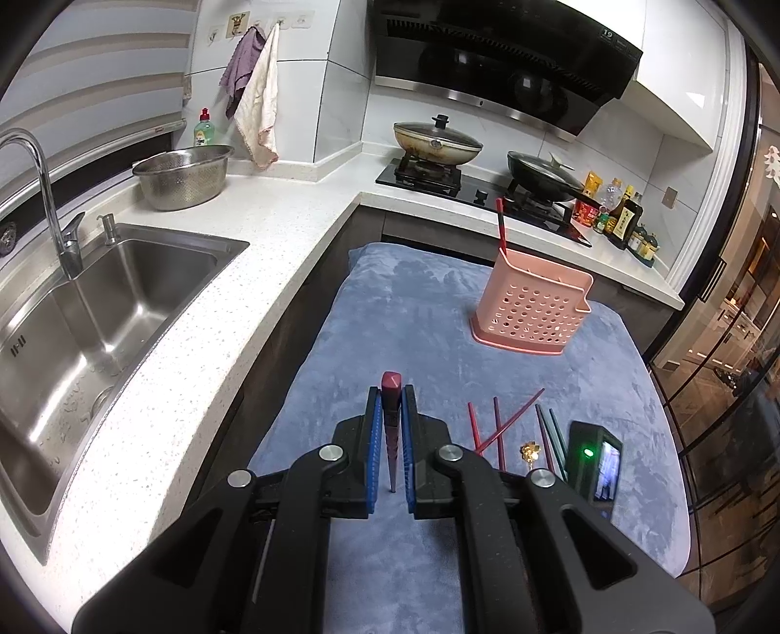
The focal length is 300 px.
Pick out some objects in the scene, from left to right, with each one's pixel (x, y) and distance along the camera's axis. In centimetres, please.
- metal basin: [176, 180]; 47.5 cm
- green dish soap bottle: [204, 130]; 61.8 cm
- white towel: [255, 115]; 58.8 cm
- gas stove: [408, 172]; 93.1 cm
- frying pan with lid: [437, 143]; 80.6 cm
- pink utensil holder: [528, 303]; 41.0 cm
- black wok: [551, 181]; 82.8 cm

